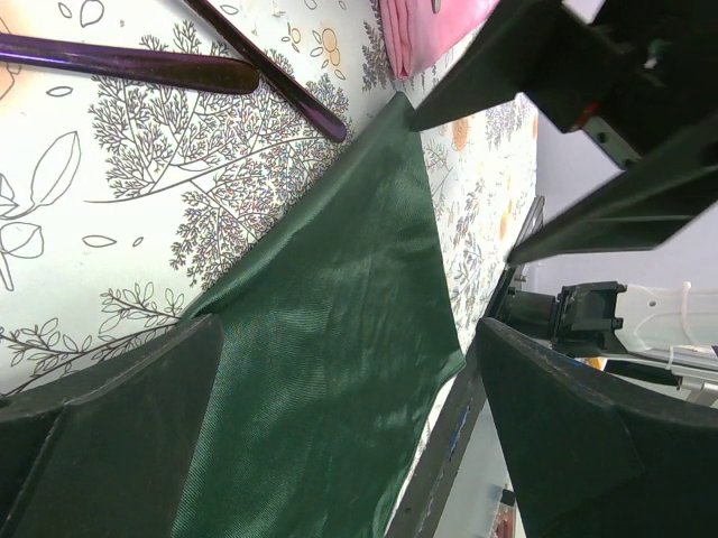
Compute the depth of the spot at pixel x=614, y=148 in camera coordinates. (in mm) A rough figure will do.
225 millimeters.
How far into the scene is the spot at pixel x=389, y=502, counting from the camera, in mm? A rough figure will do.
311 millimeters.
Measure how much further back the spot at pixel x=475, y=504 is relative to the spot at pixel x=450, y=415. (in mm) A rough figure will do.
173 millimeters.
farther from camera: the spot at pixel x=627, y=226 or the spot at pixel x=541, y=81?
The spot at pixel x=541, y=81.
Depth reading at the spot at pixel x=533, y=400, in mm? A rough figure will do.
103 millimeters.
